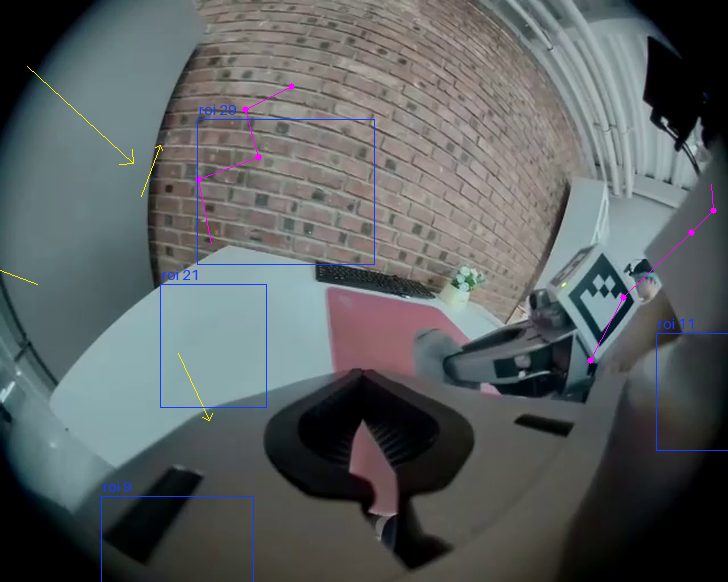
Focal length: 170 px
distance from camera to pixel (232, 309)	25.2 cm
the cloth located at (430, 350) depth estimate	16.7 cm
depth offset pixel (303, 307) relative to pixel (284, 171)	-10.4 cm
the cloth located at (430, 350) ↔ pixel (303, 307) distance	25.3 cm
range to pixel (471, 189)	59.2 cm
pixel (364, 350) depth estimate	28.0 cm
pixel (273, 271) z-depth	43.1 cm
